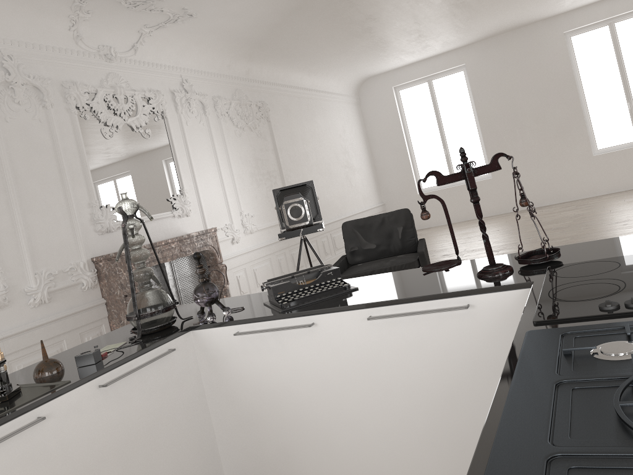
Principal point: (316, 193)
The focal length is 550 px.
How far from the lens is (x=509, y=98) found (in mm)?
11860

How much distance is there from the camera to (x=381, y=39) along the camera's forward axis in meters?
9.91

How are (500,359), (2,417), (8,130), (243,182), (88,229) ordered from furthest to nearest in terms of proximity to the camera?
(243,182) → (88,229) → (8,130) → (500,359) → (2,417)

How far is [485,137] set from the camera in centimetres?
1216

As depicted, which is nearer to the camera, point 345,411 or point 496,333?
point 496,333

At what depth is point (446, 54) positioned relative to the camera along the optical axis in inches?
486

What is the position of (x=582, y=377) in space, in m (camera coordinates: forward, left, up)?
(0.97, -0.47, -0.33)

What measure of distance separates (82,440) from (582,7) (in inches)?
473

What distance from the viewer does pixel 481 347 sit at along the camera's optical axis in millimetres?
1863

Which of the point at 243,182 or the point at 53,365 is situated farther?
the point at 243,182

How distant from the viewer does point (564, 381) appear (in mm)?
979

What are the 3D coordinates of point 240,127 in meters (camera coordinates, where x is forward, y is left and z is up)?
(8.45, 1.18, 1.03)

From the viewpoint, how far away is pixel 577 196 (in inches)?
451

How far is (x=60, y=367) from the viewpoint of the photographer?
2.12m

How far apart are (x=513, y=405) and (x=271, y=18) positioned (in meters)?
7.11

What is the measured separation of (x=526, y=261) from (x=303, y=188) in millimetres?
4558

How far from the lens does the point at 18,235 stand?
4923mm

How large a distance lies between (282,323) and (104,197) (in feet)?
14.1

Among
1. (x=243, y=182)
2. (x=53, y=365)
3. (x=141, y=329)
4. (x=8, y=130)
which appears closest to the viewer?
(x=53, y=365)

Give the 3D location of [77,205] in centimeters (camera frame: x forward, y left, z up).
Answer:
(555, 243, -12)

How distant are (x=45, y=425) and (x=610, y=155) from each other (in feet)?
38.4

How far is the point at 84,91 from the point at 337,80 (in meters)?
6.90

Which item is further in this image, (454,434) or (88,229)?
(88,229)
